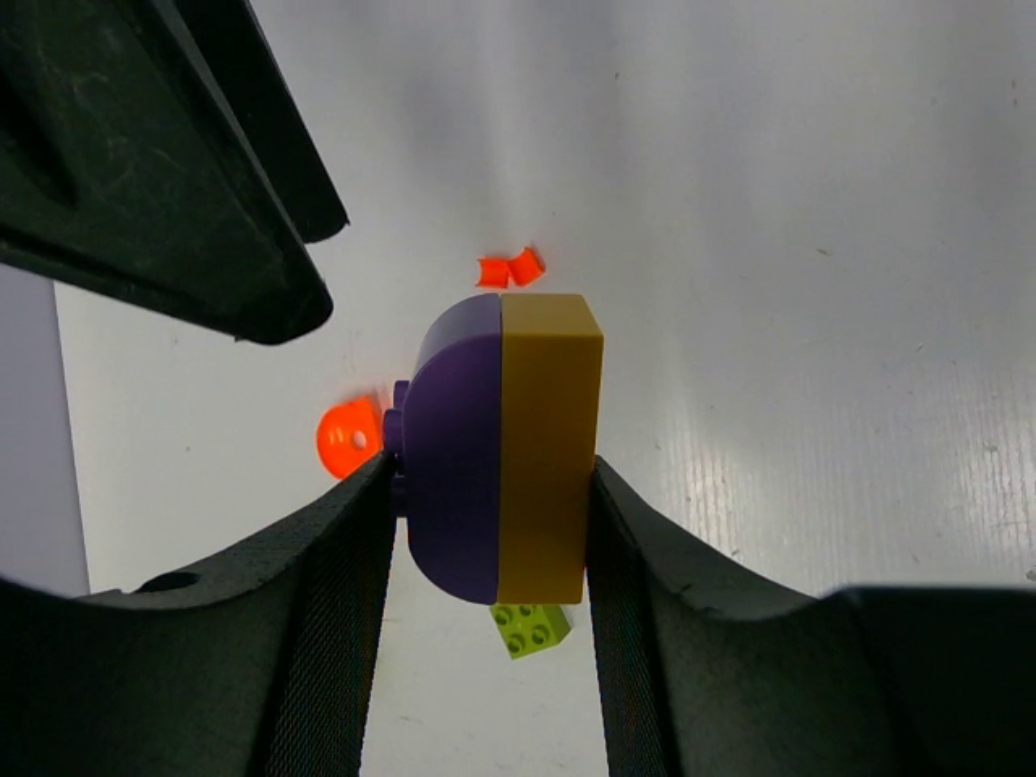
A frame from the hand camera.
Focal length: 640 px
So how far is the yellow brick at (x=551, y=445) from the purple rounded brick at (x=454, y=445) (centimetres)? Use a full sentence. The distance of the yellow brick at (x=551, y=445) from the purple rounded brick at (x=454, y=445) is about 1.9 cm.
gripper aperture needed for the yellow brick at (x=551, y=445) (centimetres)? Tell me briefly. Measured across, the yellow brick at (x=551, y=445) comes to 1.9 cm.
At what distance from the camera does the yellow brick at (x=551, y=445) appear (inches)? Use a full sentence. The range from the camera to the yellow brick at (x=551, y=445) is 5.0 in.
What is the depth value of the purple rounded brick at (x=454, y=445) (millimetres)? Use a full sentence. The purple rounded brick at (x=454, y=445) sits 127 mm from the camera.
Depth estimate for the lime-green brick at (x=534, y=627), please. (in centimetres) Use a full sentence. The lime-green brick at (x=534, y=627) is at a depth of 33.8 cm.
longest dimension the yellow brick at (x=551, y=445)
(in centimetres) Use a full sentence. The true length of the yellow brick at (x=551, y=445), not its pixel size, is 6.8 cm.
